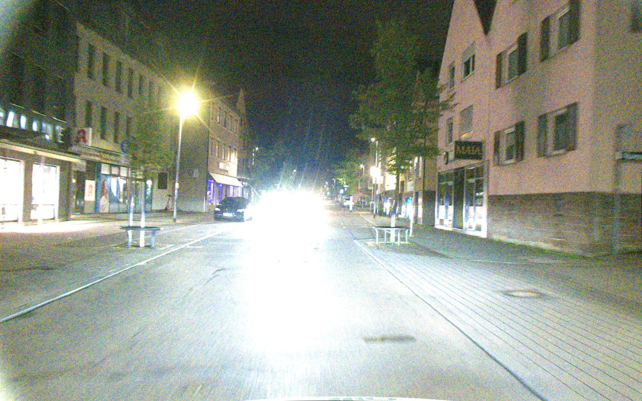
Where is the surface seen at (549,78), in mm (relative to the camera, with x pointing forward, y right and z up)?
(16643, 6867, 3487)

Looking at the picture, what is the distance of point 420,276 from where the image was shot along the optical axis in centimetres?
1103

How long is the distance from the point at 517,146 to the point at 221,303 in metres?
13.8

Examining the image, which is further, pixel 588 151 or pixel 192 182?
pixel 192 182

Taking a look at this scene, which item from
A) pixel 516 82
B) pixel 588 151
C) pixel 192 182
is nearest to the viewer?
pixel 588 151

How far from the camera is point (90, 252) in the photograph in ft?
46.1

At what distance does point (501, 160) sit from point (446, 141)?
8.26 metres

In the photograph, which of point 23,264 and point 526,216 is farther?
point 526,216

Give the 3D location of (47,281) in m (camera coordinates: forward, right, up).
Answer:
(9.48, -4.89, -1.41)

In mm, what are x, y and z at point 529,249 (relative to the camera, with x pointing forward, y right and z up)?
(17291, 6506, -1587)

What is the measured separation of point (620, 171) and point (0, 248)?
633 inches

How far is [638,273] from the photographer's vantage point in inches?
431

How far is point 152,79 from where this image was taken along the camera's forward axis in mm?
38520

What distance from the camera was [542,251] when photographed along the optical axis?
52.2ft

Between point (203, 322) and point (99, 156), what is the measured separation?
26695 millimetres

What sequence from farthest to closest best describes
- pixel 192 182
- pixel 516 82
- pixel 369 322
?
pixel 192 182 → pixel 516 82 → pixel 369 322

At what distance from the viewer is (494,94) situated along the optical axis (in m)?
21.6

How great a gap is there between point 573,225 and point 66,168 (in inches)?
835

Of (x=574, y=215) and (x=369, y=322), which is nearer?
(x=369, y=322)

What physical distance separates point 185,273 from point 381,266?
4.64 metres

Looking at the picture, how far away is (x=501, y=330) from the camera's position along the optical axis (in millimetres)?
6436

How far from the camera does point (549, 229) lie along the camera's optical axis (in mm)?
16124

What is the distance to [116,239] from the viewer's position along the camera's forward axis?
1781 cm
